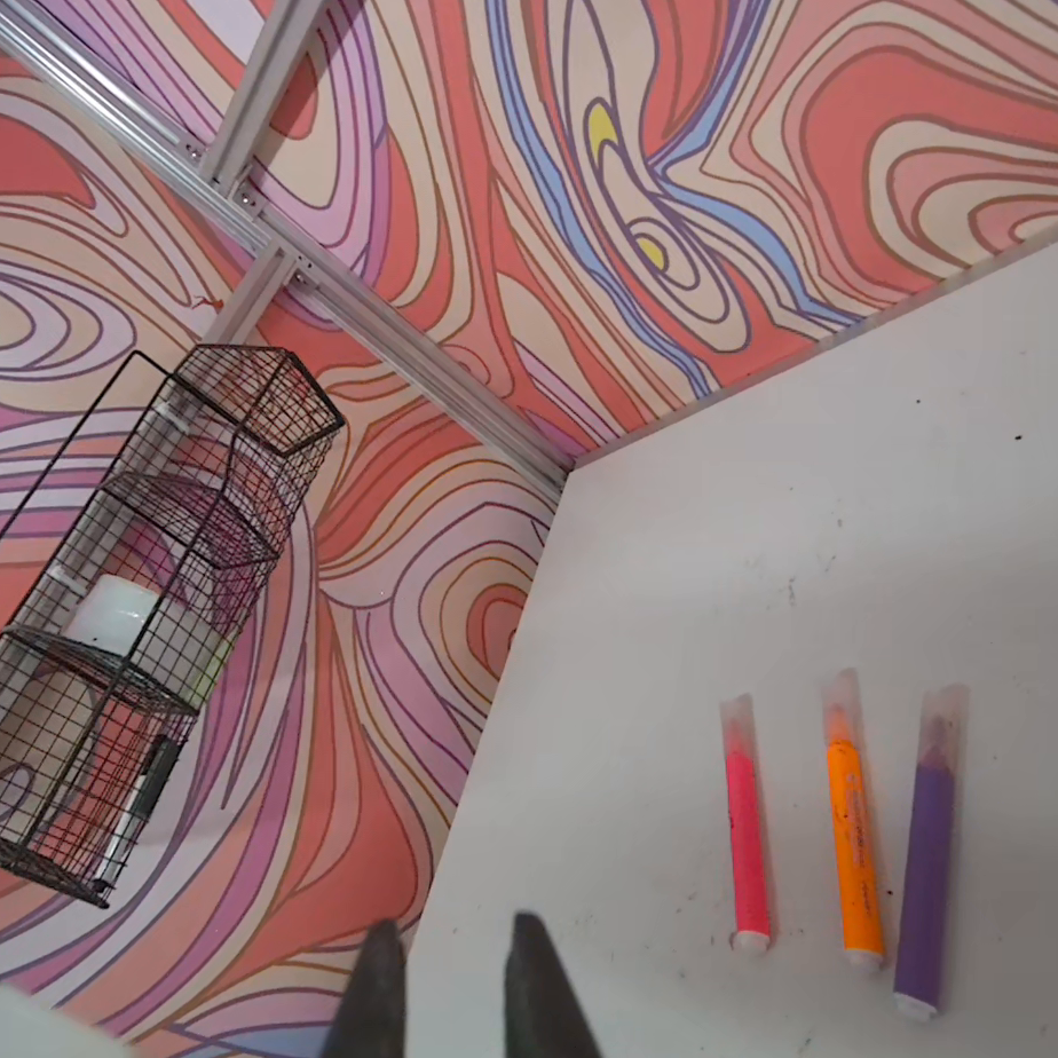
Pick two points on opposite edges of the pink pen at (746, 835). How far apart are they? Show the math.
Real size: about 13.5 cm
Opposite edges: (739, 698), (753, 953)
Size in pixels = sqrt((753 - 739)^2 + (953 - 698)^2) = 255 px
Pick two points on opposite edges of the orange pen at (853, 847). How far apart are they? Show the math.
Real size: about 14.2 cm
Opposite edges: (837, 676), (866, 969)
Size in pixels = sqrt((866 - 837)^2 + (969 - 676)^2) = 294 px
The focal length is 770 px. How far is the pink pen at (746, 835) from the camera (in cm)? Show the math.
Depth = focal length * real size / size in pixels = 770 * 13.5 / 255 = 40.8 cm
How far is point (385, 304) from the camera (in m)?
0.81
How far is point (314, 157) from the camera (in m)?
0.70
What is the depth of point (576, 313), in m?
0.73
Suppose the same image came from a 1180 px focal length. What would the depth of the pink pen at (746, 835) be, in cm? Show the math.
Depth = focal length * real size / size in pixels = 1180 * 13.5 / 255 = 62.5 cm
